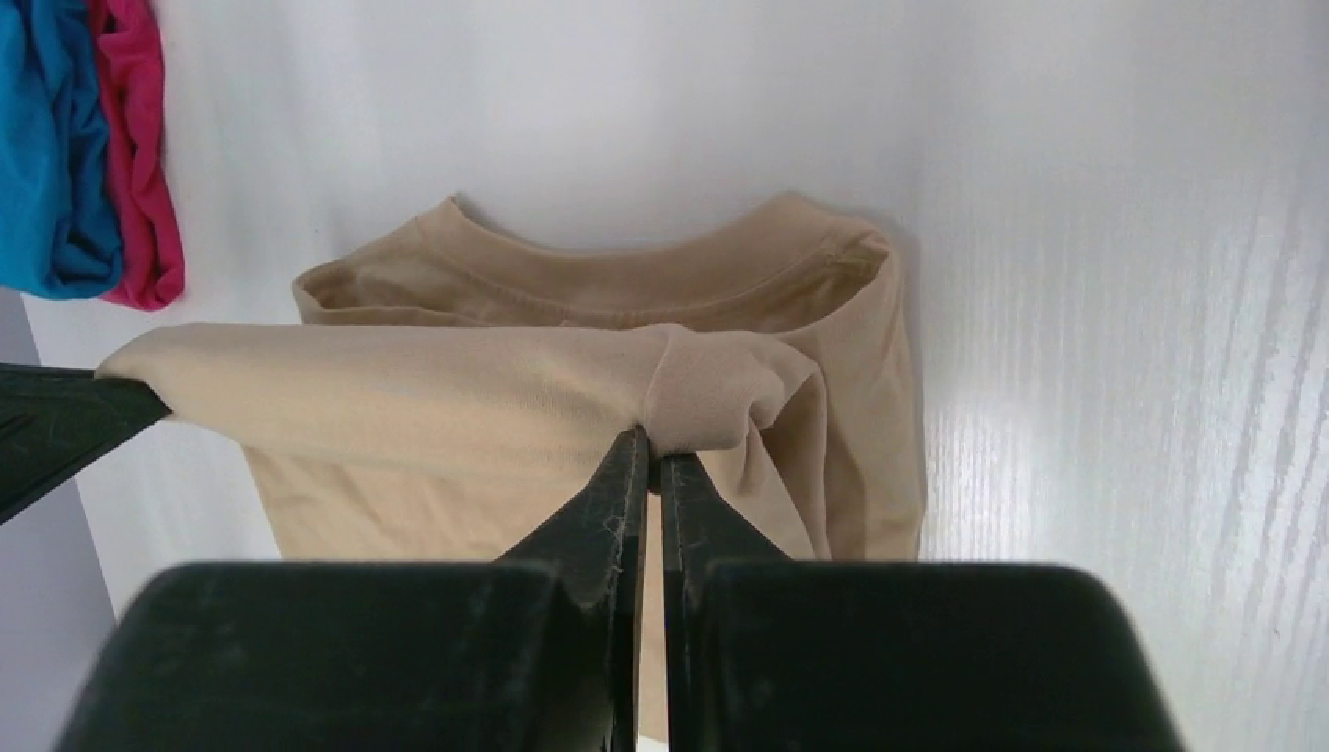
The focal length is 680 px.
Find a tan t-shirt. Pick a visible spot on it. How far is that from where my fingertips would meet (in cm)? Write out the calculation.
Where the fingertips would meet: pixel (654, 455), depth ≈ 14.9 cm
Tan t-shirt: pixel (427, 415), depth ≈ 17.9 cm
Forward = object depth − fingertip depth = 17.9 − 14.9 = 3.0 cm
Right of the fingertips ≈ -6.1 cm
Down from the fingertips ≈ -0.7 cm
Total distance = √(forward² + right² + down²) = √(3.0² + (-6.1)² + (-0.7)²) = 6.8 cm
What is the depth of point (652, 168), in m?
0.249
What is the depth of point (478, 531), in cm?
33.5
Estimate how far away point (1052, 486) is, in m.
0.205
